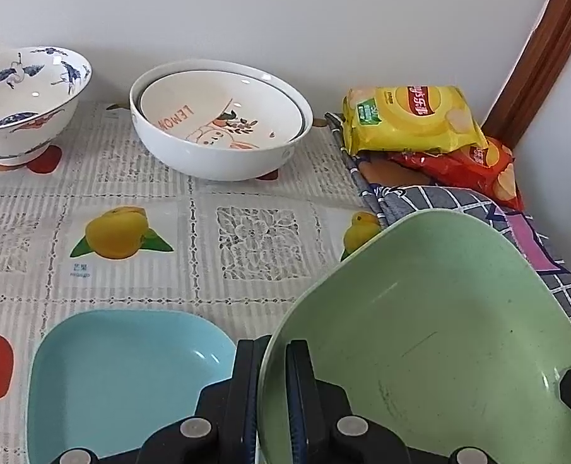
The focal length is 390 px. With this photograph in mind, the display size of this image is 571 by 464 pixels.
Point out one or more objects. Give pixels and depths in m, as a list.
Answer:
- light blue plate (125, 376): 0.235 m
- green plate (435, 350): 0.143 m
- blue-patterned bowl (14, 101): 0.366 m

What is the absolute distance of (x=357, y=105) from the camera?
18.60 inches

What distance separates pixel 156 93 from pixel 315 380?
39.7cm

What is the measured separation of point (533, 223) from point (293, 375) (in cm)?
51.8

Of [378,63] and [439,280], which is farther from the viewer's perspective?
[378,63]

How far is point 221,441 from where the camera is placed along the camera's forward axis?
2.82 inches

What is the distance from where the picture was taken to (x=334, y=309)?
131 millimetres

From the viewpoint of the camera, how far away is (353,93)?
19.61 inches

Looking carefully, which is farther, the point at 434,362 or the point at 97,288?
the point at 97,288

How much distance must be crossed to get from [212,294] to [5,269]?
0.181m

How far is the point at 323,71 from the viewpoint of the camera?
52.3 centimetres

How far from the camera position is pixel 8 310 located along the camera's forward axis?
0.242m

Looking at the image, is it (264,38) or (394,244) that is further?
(264,38)

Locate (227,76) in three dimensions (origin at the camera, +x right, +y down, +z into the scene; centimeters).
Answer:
(-7.1, -19.6, 45.6)

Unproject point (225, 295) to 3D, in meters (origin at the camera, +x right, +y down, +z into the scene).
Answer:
(-0.049, 0.051, 0.311)

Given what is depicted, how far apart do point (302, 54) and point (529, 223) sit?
1.271ft

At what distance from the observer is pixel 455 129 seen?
43.9 cm

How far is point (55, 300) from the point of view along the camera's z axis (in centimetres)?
26.3
